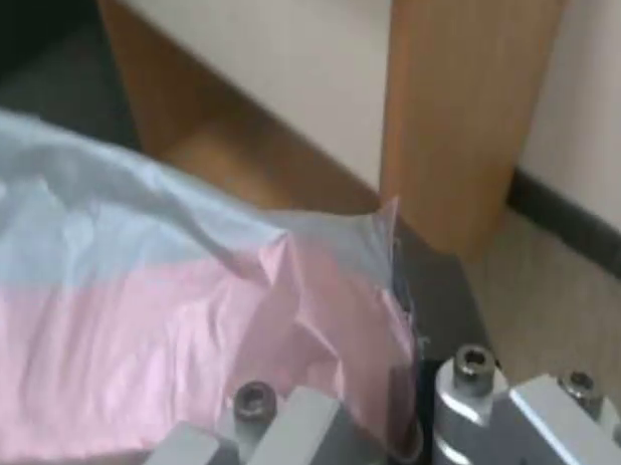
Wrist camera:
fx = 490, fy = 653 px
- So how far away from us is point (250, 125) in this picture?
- Roughly 71.1 cm
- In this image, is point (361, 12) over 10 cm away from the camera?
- Yes
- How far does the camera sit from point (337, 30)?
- Roughly 30.9 cm
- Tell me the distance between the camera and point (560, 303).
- Roughly 63.3 cm
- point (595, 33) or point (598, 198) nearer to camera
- Point (595, 33)
